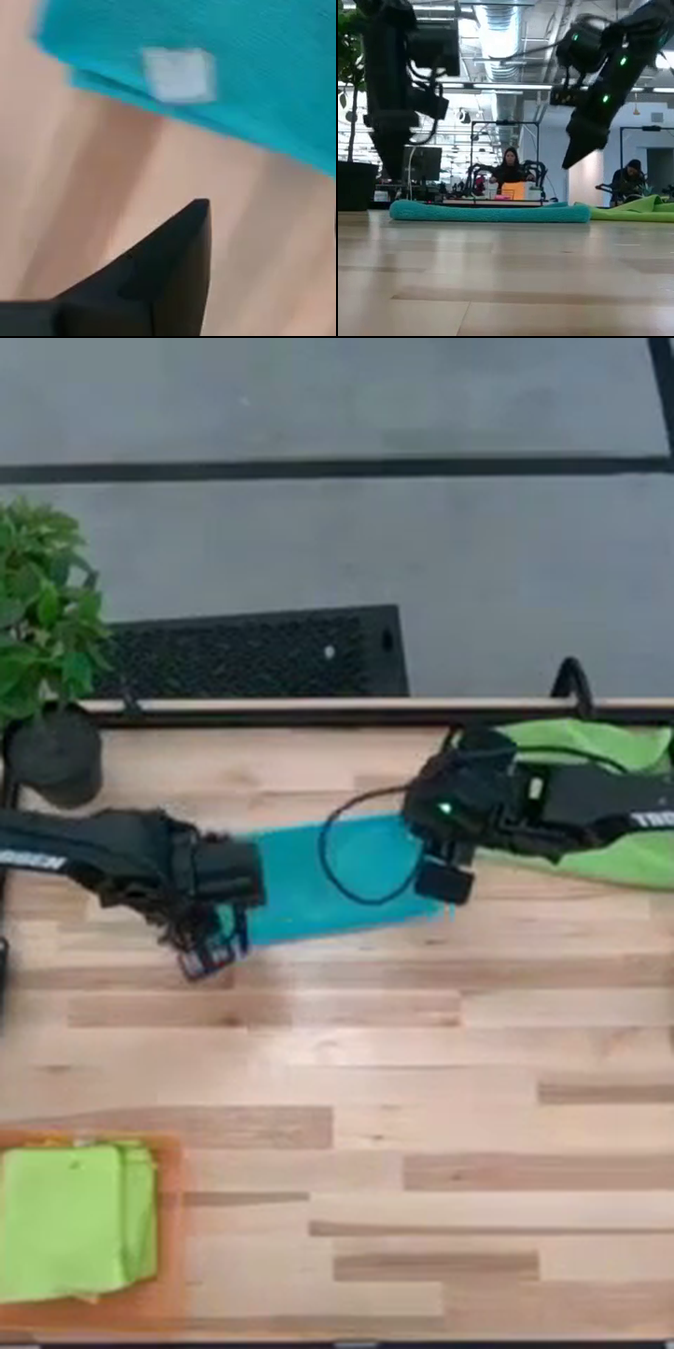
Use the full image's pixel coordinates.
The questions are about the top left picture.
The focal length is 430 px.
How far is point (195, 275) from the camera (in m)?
0.083
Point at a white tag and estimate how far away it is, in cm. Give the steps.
Position in the image: (179, 74)
Opposite edges: (144, 75), (216, 75)
Span in the image = 216 − 144 = 72 px
Real span ≈ 2.8 cm
Depth = focal length × real span / span in the image = 430 × 2.8 / 72 = 16.7 cm
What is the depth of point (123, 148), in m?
0.182
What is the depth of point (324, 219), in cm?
16.8
